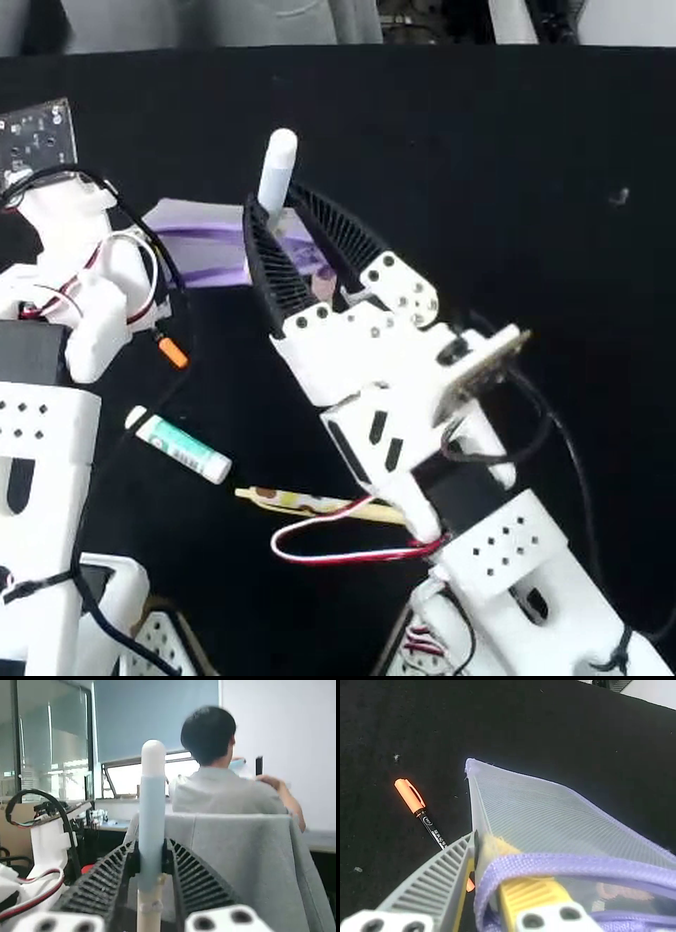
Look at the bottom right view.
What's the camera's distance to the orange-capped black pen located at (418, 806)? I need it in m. 0.263 m
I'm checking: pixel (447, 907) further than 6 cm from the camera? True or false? true
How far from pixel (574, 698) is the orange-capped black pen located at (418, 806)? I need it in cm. 27.8 cm
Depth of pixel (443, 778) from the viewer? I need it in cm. 28.1 cm
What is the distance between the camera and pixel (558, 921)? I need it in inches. 2.8 in
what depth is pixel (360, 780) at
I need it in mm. 259 mm
